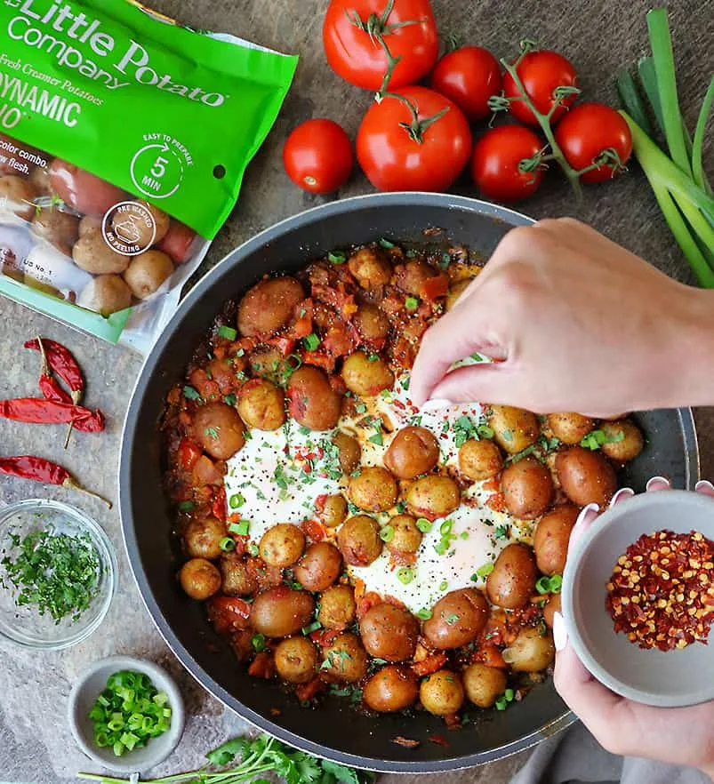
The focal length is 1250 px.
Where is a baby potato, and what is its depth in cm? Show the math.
Location: (83, 188)
Edges: (49, 171), (114, 204)
Apparent span = sqrt((114 - 49)^2 + (204 - 171)^2) = 73 px
Actual span: about 3.9 cm
Depth = focal length * actual span / apparent span = 1250 * 3.9 / 73 = 66.8 cm
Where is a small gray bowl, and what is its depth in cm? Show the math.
Location: (95, 689)
Edges: (83, 673), (164, 758)
Apparent span = sqrt((164 - 83)^2 + (758 - 673)^2) = 117 px
Actual span: about 6.5 cm
Depth = focal length * actual span / apparent span = 1250 * 6.5 / 117 = 69.4 cm
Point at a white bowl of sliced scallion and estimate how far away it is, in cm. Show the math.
Location: (126, 714)
Edges: (90, 667), (162, 761)
Apparent span = sqrt((162 - 90)^2 + (761 - 667)^2) = 118 px
Actual span: about 6.5 cm
Depth = focal length * actual span / apparent span = 1250 * 6.5 / 118 = 68.9 cm
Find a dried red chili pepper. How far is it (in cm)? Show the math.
Location: (50, 380)
Edges: (37, 338), (59, 402)
Apparent span = sqrt((59 - 37)^2 + (402 - 338)^2) = 68 px
Actual span: about 3.8 cm
Depth = focal length * actual span / apparent span = 1250 * 3.8 / 68 = 69.9 cm
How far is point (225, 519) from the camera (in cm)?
68.2
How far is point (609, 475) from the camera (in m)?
0.65
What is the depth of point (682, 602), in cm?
58.6
